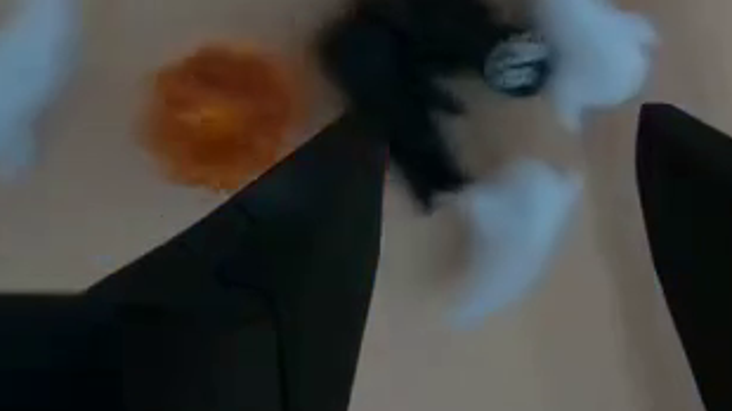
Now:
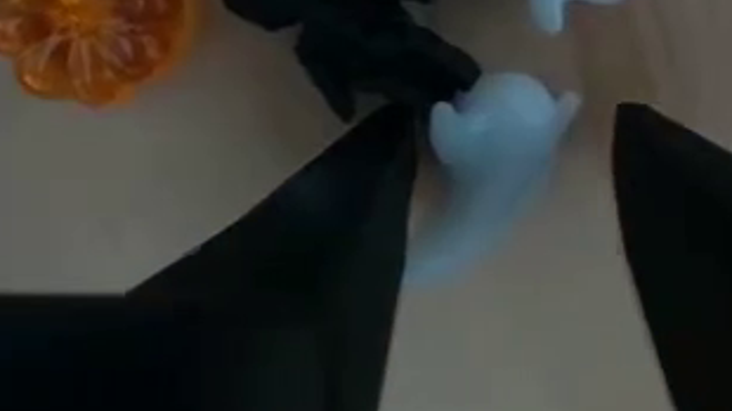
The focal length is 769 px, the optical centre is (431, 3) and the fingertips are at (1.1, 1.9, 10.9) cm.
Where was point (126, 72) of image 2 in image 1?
[245, 166]
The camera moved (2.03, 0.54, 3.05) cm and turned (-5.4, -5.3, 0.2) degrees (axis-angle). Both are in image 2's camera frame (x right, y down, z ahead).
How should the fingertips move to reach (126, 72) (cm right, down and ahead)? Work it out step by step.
Same point in image 1: (245, 166)
Lens distortion: small
Corrected for the turn = (245, 166) rotated by (5.4, 5.3, -0.2) degrees = (322, 90)
Parallax in x = 322 - 126 = 196 px
Pixels from centre = 322 - 431 = -109 px
Depth = (focal length * move right - pixels from centre * move ahead) / parallax = (769 * 2.03 - (-109) * 3.05) / 196 = (1561.07 - (-332.45)) / 196 = 1893.52 / 196 = 9.7 cm
Right of the camera = (x - centre x) * depth / focal length = (126 - 431) * 9.7 / 769 = -3.8 cm
Down from the camera = (y - centre y) * depth / focal length = (72 - 3) * 9.7 / 769 = 0.9 cm
Offset = (right, down, depth) - fingertips = (-3.8, 0.9, 9.7) - (1.1, 1.9, 10.9) = (-4.9, -1.0, -1.2) cm
Between the fingers? maybe
